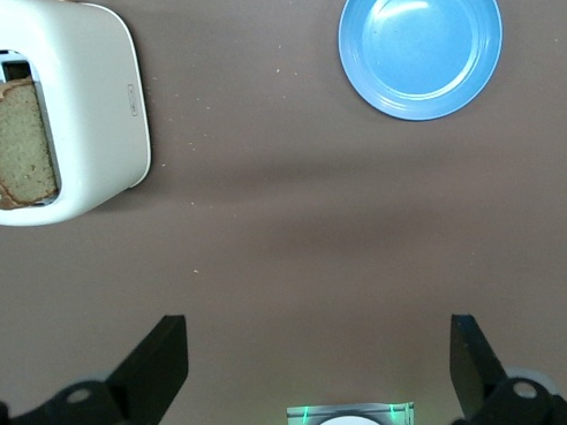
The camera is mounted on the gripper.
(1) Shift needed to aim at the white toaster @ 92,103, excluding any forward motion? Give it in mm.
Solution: left by 249 mm, up by 88 mm
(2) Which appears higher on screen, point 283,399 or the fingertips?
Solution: the fingertips
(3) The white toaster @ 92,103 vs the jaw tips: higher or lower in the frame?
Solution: higher
